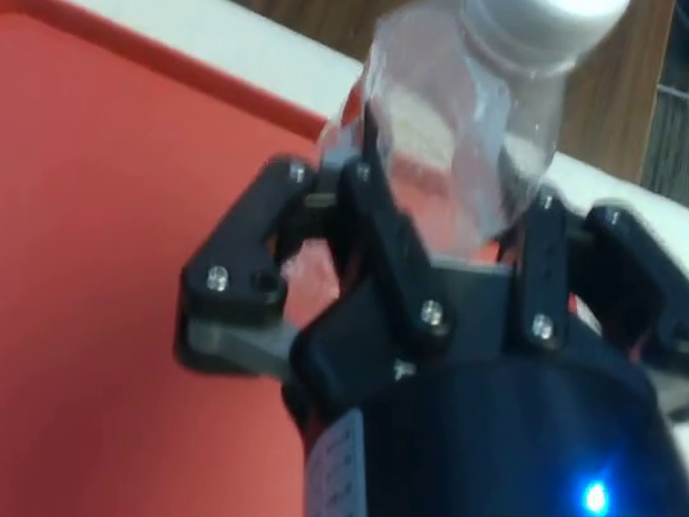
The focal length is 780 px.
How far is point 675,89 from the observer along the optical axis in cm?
155.7

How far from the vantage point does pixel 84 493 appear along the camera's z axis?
34.7cm

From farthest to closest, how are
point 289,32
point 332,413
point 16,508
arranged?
1. point 289,32
2. point 16,508
3. point 332,413

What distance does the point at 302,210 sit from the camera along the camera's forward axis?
0.610ft

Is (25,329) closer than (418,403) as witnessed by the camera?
No

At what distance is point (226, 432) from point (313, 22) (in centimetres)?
26.5

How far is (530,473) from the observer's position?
11.0cm

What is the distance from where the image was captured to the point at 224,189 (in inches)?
16.36

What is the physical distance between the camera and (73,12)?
40.9 cm

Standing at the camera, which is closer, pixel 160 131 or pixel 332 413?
pixel 332 413

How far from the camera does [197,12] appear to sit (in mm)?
450

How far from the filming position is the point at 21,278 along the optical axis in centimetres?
37.0

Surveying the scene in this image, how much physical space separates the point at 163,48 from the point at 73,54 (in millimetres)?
47

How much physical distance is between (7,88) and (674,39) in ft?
4.934

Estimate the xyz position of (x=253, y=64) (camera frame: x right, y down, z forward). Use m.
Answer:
(-0.052, -0.111, 0.449)

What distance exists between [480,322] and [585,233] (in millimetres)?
57

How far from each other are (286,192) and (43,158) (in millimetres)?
256

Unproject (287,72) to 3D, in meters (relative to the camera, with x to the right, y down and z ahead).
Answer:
(-0.033, -0.108, 0.454)

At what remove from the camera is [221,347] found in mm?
157

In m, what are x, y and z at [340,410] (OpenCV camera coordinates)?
(-0.001, 0.026, 0.132)

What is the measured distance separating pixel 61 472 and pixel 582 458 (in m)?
0.291

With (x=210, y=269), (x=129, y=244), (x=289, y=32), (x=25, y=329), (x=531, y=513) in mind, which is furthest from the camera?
(x=289, y=32)

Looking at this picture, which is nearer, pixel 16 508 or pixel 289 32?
pixel 16 508
